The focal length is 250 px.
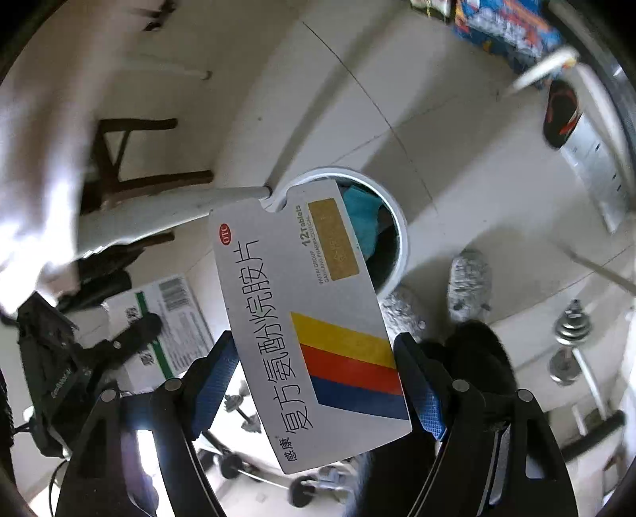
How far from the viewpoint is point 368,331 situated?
0.126 m

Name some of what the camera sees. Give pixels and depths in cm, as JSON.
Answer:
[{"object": "medicine box", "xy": [313, 330], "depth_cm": 12.3}]

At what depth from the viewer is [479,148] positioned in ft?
1.451

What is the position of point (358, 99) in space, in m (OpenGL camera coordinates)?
(0.107, 0.440, -0.516)

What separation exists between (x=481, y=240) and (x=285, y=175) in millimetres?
565

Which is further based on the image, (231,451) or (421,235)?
(231,451)

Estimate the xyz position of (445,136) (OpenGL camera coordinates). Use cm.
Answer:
(31.1, 32.3, -46.9)

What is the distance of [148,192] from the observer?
570mm

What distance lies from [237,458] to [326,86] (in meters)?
2.721

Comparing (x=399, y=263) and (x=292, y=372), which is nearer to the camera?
(x=292, y=372)

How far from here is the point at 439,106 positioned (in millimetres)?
445

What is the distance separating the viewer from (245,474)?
158.9 cm

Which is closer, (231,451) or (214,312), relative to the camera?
(214,312)

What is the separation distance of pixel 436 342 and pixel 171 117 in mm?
1275

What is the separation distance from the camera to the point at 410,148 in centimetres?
51.5

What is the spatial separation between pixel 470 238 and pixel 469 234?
0.012 m

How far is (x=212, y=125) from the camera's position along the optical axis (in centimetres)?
70.9

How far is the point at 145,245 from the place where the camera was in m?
0.838
